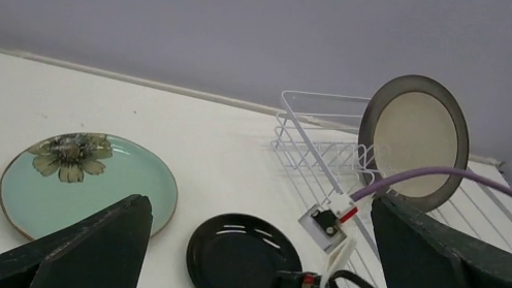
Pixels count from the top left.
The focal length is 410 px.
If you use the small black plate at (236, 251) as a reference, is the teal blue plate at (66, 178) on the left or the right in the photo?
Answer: left
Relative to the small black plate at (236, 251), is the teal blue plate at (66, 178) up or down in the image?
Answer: up
